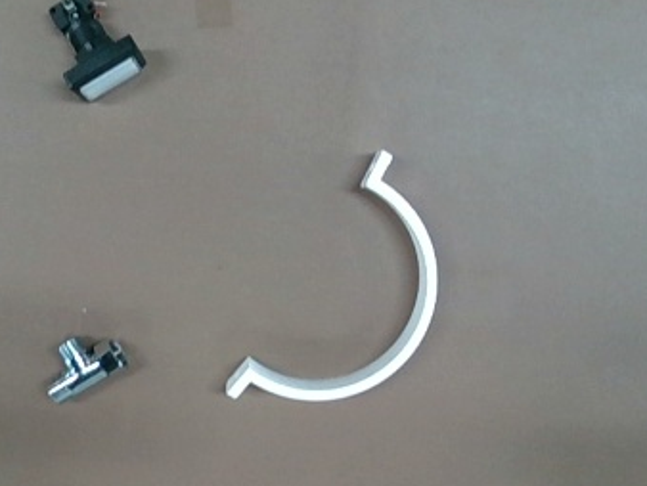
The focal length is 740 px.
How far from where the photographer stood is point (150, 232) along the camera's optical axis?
50.6cm

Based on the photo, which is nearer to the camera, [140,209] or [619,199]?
[140,209]

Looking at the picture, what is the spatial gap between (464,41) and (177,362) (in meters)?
0.291

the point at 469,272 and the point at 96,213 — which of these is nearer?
the point at 96,213

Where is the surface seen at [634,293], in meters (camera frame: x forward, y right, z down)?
(0.550, 0.215, 0.037)

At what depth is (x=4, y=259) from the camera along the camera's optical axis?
495mm

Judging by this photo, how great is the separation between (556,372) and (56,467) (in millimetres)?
368

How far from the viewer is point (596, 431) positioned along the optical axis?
0.555 m

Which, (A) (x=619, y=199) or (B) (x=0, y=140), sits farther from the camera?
(A) (x=619, y=199)

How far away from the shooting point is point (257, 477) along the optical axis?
0.529 m

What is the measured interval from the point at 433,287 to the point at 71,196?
25.5 centimetres

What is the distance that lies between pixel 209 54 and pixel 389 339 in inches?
9.08

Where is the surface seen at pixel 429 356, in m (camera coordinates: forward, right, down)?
(0.536, 0.075, 0.081)

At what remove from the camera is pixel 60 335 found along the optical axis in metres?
0.504

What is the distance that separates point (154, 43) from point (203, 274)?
15.8cm

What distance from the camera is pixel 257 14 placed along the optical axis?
50.4 centimetres

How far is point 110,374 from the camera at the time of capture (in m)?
0.510

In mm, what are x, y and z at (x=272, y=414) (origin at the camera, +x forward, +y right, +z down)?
(527, -36, 123)

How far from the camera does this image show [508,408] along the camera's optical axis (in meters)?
0.547

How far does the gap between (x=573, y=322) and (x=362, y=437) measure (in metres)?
0.168

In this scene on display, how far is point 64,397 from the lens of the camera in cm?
49.4
